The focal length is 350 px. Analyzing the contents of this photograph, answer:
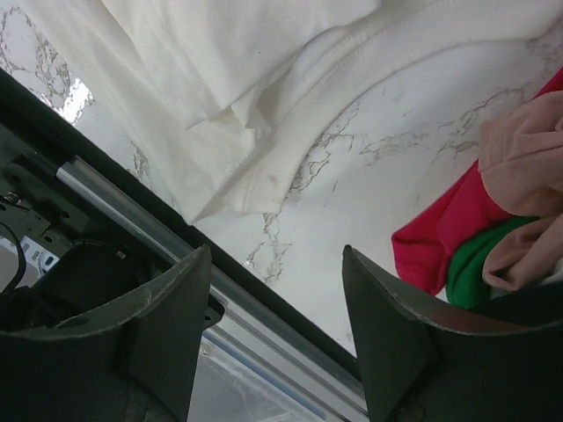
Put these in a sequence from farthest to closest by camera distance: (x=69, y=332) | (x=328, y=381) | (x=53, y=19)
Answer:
(x=328, y=381) > (x=53, y=19) > (x=69, y=332)

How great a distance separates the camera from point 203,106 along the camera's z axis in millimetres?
174

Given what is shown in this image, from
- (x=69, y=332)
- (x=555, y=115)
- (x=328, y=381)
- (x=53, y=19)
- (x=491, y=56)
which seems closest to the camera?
(x=69, y=332)

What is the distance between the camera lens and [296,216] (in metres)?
0.230

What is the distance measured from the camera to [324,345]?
32.2 centimetres

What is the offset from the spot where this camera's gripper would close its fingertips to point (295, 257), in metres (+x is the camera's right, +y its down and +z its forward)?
(0.013, 0.012, 0.103)

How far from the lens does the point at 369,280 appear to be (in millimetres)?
108

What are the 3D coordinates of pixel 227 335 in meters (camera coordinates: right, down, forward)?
(-0.050, 0.117, 0.324)

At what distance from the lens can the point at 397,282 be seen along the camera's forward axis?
0.105 m

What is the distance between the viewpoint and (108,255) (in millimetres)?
257

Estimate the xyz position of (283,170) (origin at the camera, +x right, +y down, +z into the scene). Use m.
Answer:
(0.002, -0.025, 0.210)

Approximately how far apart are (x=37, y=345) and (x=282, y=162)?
0.567 feet

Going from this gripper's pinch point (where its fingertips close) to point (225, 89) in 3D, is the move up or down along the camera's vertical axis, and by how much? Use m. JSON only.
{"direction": "up", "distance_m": 0.081}

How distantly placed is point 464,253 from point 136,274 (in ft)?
0.755

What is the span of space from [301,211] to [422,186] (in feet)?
0.248

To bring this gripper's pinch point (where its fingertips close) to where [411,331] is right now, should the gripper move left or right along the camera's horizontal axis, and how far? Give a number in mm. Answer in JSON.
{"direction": "right", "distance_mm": 30}

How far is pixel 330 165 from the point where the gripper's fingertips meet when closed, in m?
0.079

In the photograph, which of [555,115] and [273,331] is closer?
[555,115]

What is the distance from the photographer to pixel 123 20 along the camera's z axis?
0.169 m

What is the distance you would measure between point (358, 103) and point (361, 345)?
0.396 feet

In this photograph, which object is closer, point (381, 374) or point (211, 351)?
point (381, 374)

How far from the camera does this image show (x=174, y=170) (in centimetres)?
20.3

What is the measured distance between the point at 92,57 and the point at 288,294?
208mm

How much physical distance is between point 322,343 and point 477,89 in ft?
0.807

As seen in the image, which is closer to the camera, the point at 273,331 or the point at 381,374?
the point at 381,374

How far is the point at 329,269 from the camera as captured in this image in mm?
252

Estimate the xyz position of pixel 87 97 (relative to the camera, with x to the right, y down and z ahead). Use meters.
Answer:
(-0.118, -0.070, 0.209)
